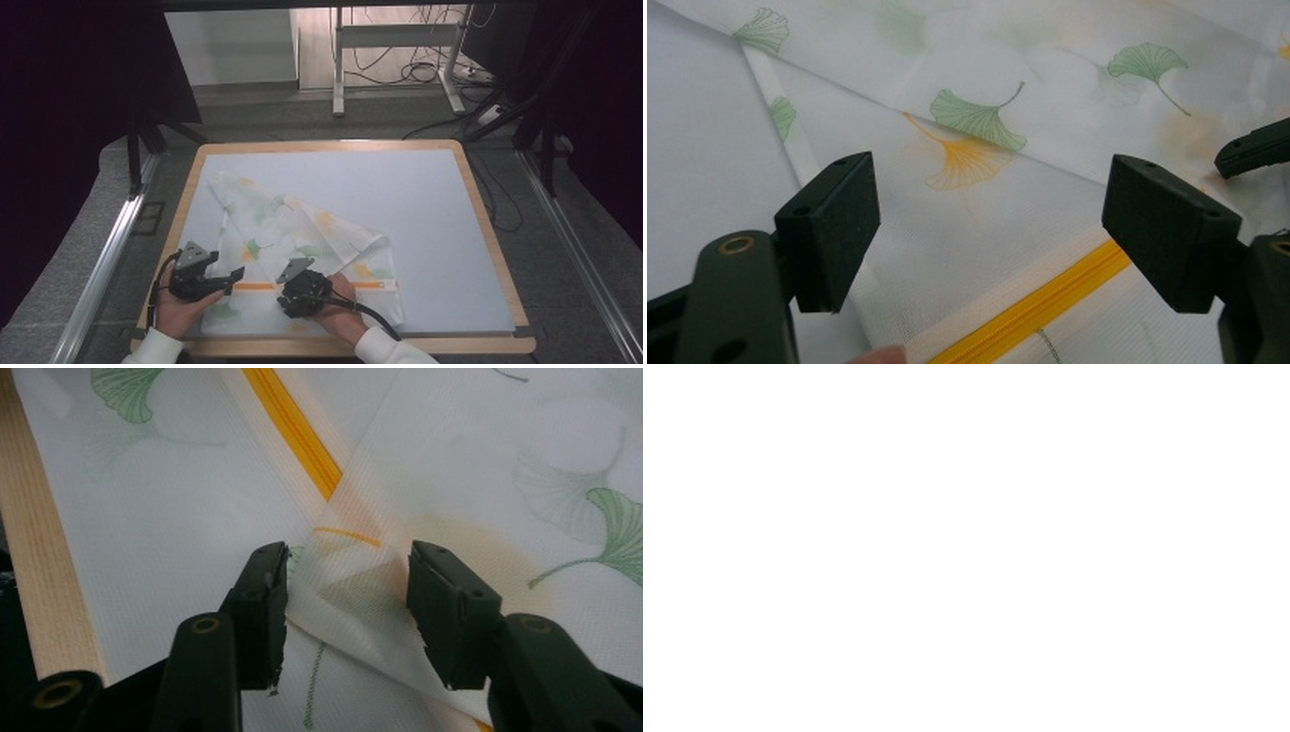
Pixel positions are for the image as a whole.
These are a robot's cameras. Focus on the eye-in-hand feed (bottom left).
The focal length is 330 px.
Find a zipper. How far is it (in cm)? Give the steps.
Position in the image: (293, 432)
Edges: (282, 436), (306, 419)
Span in pixels = sqrt((306 - 282)^2 + (436 - 419)^2) = 29 px
Physical span ≈ 1.3 cm
Distance from the camera = focal length * physical span / span in pixels = 330 * 1.3 / 29 = 14.8 cm
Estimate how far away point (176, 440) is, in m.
0.133
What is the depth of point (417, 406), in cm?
14.1
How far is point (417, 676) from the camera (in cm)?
10.2
